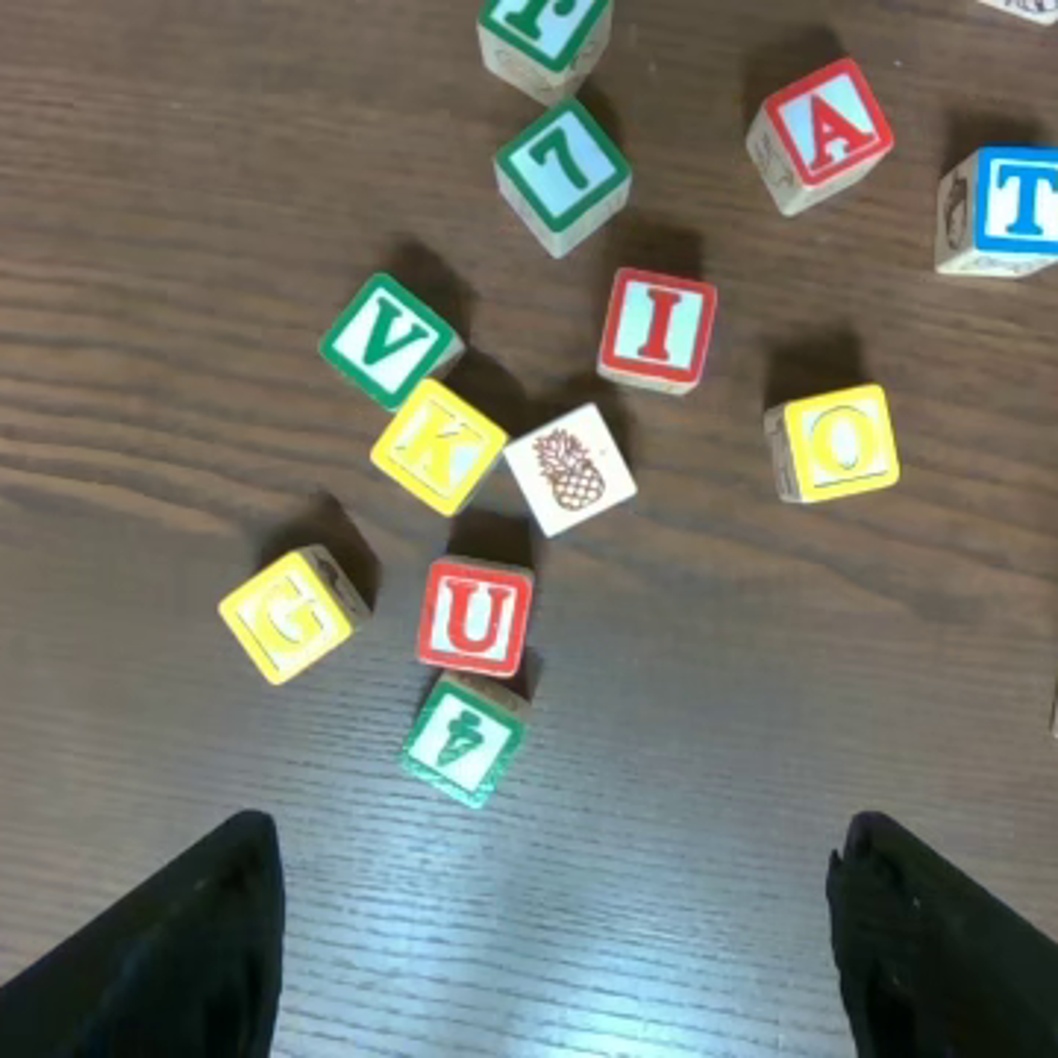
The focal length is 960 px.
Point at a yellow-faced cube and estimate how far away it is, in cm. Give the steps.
Pixel: (827, 430)
Edges: (821, 395), (843, 495)
Size in the image = sqrt((843 - 821)^2 + (495 - 395)^2) = 102 px
Actual size: about 3.0 cm
Depth = focal length * actual size / size in the image = 960 * 3.0 / 102 = 28.2 cm
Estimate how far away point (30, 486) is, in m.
0.312
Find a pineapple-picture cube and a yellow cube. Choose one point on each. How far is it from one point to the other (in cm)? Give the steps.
Pineapple-picture cube: at (574, 474), depth: about 27.8 cm
Yellow cube: at (442, 442), depth: about 27.9 cm
Offset in the image plane: about 4.0 cm
Depth offset = 27.9 - 27.8 = 0.1 cm
Total distance = sqrt(offset in the image plane^2 + depth offset^2) = sqrt(4.0^2 + 0.1^2) = 4.0 cm
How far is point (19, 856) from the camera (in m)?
0.318
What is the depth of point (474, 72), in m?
0.303
